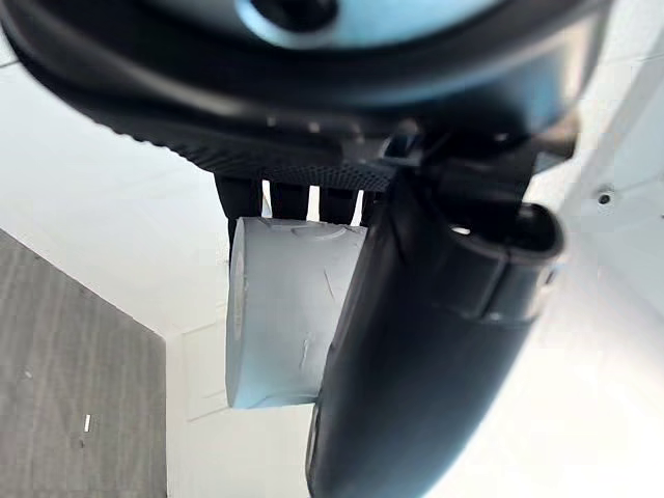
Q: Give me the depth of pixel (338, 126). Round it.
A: about 5 centimetres
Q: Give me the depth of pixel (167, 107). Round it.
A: about 5 centimetres
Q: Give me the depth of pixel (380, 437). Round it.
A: about 7 centimetres
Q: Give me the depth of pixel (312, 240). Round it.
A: about 11 centimetres
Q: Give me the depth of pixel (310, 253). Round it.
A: about 10 centimetres
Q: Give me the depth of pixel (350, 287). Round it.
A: about 7 centimetres
